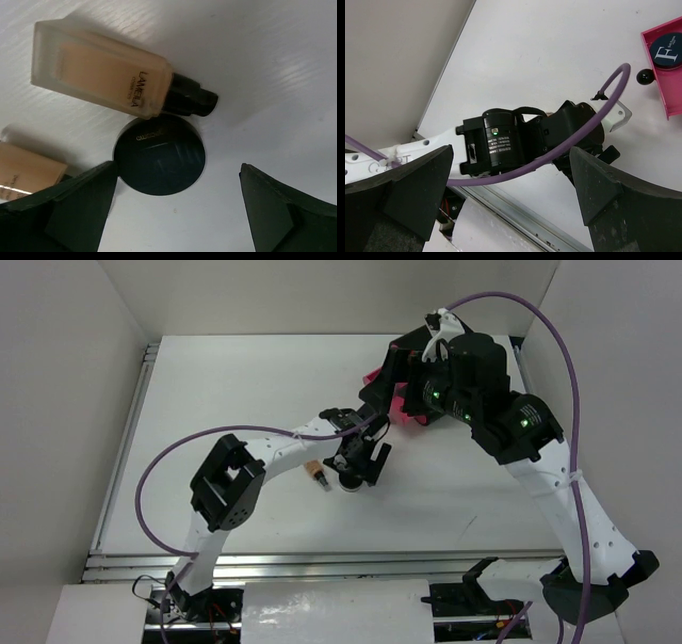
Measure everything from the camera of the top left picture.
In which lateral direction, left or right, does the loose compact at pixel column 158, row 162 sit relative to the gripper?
left

